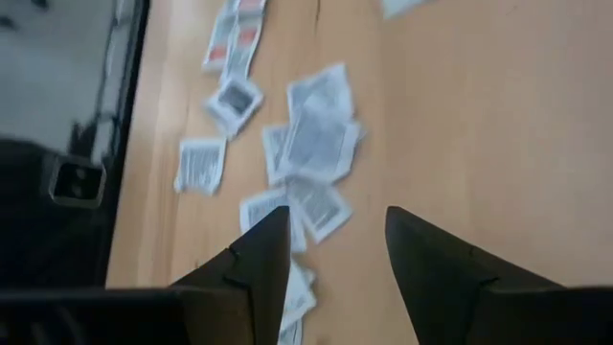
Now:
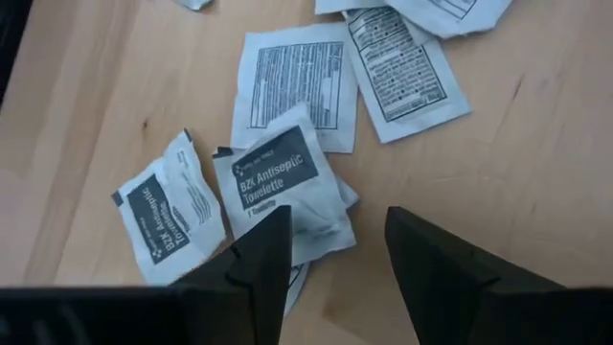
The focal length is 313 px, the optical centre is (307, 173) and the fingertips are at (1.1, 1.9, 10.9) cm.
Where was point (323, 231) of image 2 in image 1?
[303, 299]
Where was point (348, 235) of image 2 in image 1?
[313, 300]
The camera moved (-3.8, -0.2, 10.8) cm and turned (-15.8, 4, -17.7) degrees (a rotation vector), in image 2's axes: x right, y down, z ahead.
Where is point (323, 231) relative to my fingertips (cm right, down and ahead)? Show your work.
Same point in image 1: (303, 299)
Lens distortion: small
Corrected for the turn = (303, 299) rotated by (15.8, -4, 17.7) degrees = (259, 198)
Shift in x = 259 - 323 = -64 px
Pixels from centre = 259 - 307 = -48 px
Depth = (focal length · move right - pixels from centre · move ahead) / shift = (313 · (-3.8) - (-48) · 10.8) / (-64) = (-1189.4 - (-518.4)) / (-64) = -671 / (-64) = 10.5 cm
Right of the camera = (x - centre x) · depth / focal length = (323 - 307) · 10.5 / 313 = 0.5 cm
Down from the camera = (y - centre y) · depth / focal length = (231 - 173) · 10.5 / 313 = 1.9 cm
Offset = (right, down, depth) - fingertips = (0.5, 1.9, 10.5) - (1.1, 1.9, 10.9) = (-0.6, 0.0, -0.4) cm
Would the fingertips close on that exact spot? yes
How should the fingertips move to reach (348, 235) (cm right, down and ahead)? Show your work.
Same point in image 1: (313, 300)
Lens distortion: small
Corrected for the turn = (313, 300) rotated by (15.8, -4, 17.7) degrees = (268, 202)
Shift in x = 268 - 348 = -80 px
Pixels from centre = 268 - 307 = -39 px
Depth = (focal length · move right - pixels from centre · move ahead) / shift = (313 · (-3.8) - (-39) · 10.8) / (-80) = (-1189.4 - (-421.2)) / (-80) = -768.2 / (-80) = 9.6 cm
Right of the camera = (x - centre x) · depth / focal length = (348 - 307) · 9.6 / 313 = 1.3 cm
Down from the camera = (y - centre y) · depth / focal length = (235 - 173) · 9.6 / 313 = 1.9 cm
Offset = (right, down, depth) - fingertips = (1.3, 1.9, 9.6) - (1.1, 1.9, 10.9) = (0.2, 0.0, -1.3) cm
Would the fingertips close on that exact spot? yes
